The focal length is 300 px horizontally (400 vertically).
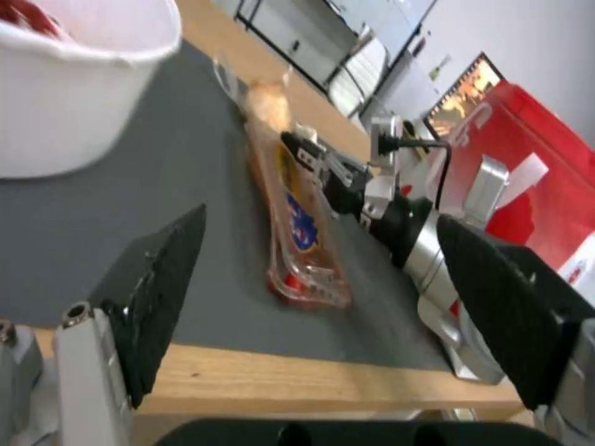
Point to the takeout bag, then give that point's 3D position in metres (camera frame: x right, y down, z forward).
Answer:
[546,173], at (0.318, -0.049, 0.382)

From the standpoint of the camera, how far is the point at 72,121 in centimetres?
18.2

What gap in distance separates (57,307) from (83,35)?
0.19 m

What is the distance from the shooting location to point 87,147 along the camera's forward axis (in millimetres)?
212

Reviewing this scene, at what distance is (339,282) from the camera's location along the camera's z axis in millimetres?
324

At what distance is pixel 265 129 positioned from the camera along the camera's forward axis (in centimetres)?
40.9

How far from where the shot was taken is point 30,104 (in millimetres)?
158

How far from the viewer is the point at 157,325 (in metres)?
0.09

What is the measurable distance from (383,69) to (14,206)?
3118 mm

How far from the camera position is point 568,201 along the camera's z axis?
0.38 m

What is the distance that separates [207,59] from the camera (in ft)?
1.59

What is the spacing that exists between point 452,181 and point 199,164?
0.39 meters

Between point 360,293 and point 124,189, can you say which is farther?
point 360,293

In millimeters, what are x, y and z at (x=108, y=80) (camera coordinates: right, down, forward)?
(-113, -64, 178)

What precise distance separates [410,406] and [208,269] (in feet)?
0.94

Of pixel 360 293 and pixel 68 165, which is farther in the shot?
pixel 360 293

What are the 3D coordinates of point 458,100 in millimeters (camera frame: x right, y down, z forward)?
(836, -484, 1552)

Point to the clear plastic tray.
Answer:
(304, 248)

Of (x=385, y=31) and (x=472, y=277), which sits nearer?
(x=472, y=277)
